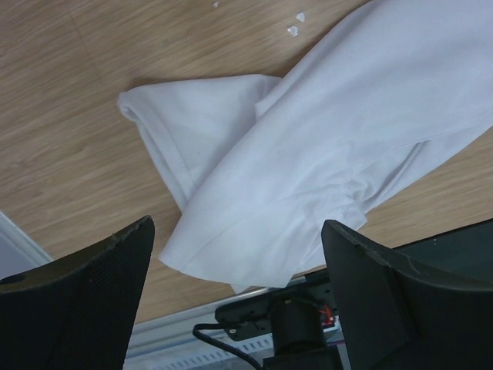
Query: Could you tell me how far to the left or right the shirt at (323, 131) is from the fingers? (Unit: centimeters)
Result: With respect to the gripper tips, the lateral displacement of the shirt at (323, 131) is 6.5 cm right.
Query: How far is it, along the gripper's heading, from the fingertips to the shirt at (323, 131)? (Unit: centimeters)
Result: Only counting the approach direction, the shirt at (323, 131) is forward of the fingertip plane by 10.5 cm.
